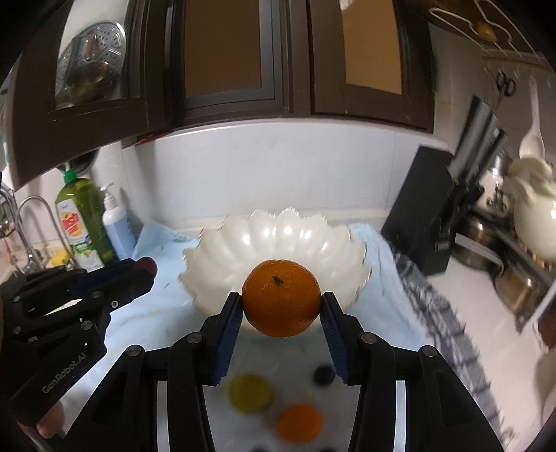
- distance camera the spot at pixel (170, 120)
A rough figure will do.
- 0.39 m
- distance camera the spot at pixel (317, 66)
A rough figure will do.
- 0.35 m
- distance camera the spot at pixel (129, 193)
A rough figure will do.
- 0.39 m
